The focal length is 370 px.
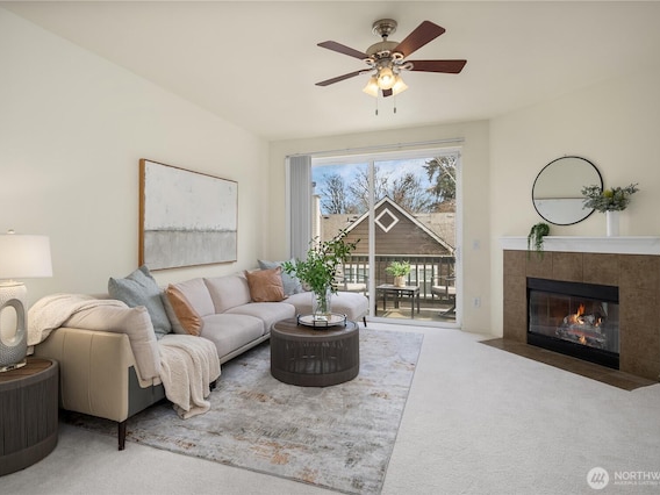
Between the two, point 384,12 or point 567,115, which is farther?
point 567,115

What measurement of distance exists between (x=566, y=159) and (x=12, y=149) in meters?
4.78

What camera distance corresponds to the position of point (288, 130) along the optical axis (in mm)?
5039

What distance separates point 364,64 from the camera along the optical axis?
10.2 ft

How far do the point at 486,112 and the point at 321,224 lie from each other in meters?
2.64

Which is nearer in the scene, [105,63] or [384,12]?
[384,12]

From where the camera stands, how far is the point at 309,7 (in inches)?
91.4

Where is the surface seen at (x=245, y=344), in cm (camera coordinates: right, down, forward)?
(-77, 88, 332)

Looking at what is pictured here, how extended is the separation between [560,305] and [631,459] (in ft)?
7.35

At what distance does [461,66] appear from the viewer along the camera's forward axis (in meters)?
2.54

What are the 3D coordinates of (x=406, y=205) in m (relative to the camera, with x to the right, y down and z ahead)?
(1.07, -0.60, 5.23)

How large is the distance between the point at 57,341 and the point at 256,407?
1319 mm

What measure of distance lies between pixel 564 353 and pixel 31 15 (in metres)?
5.34

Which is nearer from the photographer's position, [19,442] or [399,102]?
[19,442]

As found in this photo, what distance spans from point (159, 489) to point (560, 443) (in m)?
2.20

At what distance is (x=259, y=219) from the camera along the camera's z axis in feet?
17.8

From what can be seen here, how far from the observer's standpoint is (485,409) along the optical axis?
8.53 feet

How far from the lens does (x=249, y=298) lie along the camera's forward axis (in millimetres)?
4350

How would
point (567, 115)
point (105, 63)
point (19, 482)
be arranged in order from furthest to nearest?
point (567, 115), point (105, 63), point (19, 482)

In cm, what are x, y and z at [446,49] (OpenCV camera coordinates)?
(90, -153, 286)

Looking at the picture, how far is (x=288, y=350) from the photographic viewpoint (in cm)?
298

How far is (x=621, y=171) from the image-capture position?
347cm

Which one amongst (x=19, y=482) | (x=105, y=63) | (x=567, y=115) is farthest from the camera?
(x=567, y=115)
